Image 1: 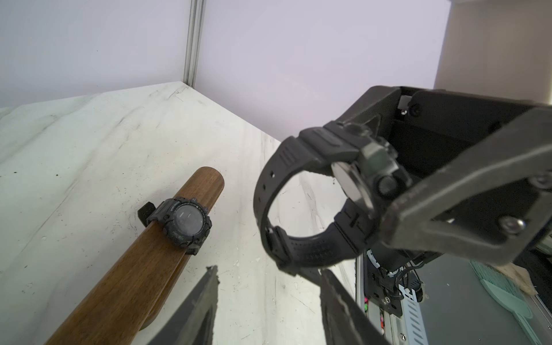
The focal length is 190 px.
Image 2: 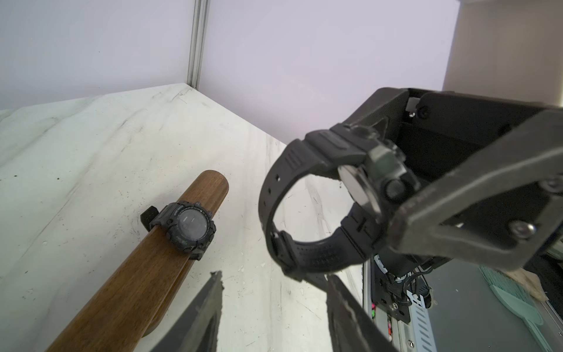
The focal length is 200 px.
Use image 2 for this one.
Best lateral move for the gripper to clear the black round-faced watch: right.
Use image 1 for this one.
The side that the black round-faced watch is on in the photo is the left.
